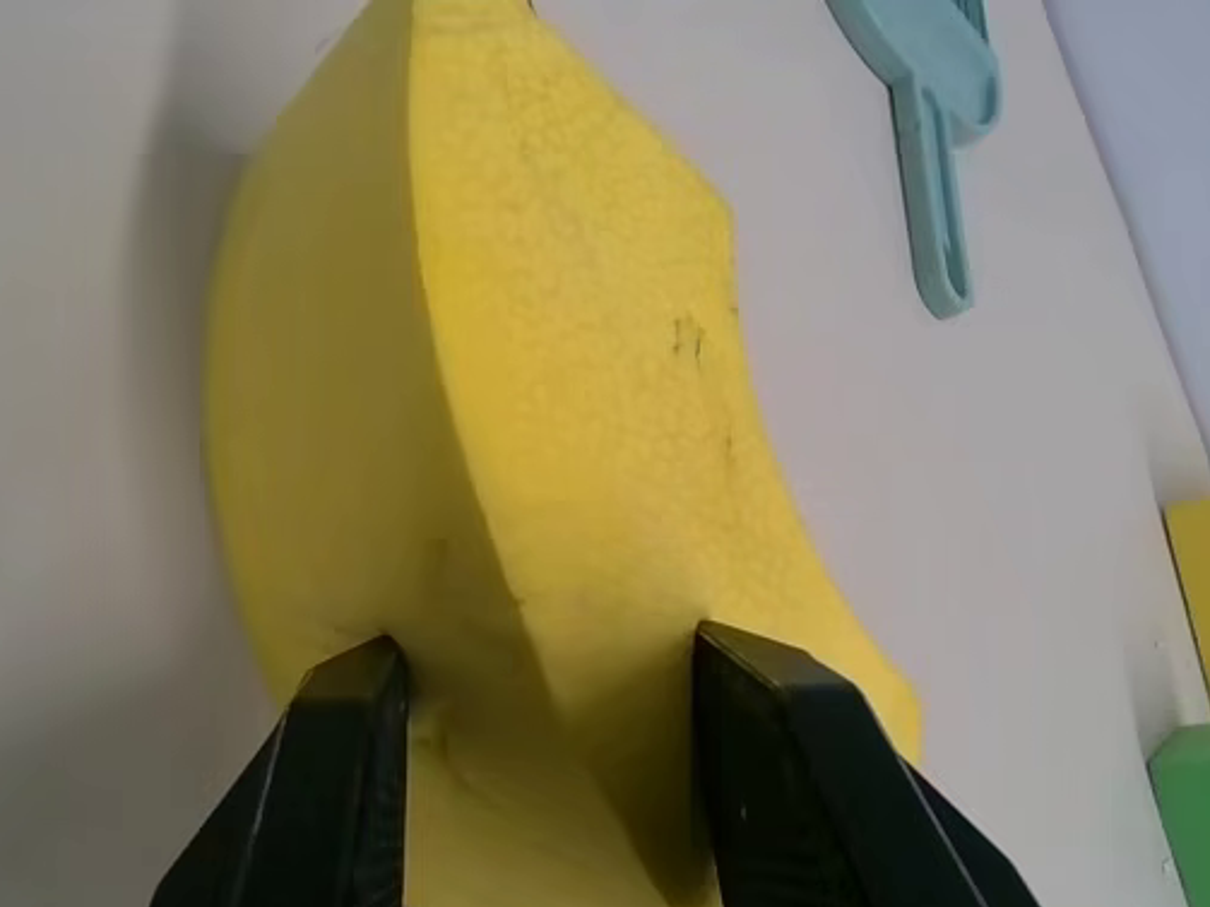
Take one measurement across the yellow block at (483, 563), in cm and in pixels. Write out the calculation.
Physical span: about 7.0 cm
Edges: (258, 650), (771, 453)
Span in pixels = sqrt((771 - 258)^2 + (650 - 453)^2) = 550 px
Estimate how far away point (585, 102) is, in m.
0.108
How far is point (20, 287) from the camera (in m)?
0.104
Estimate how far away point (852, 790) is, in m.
0.066
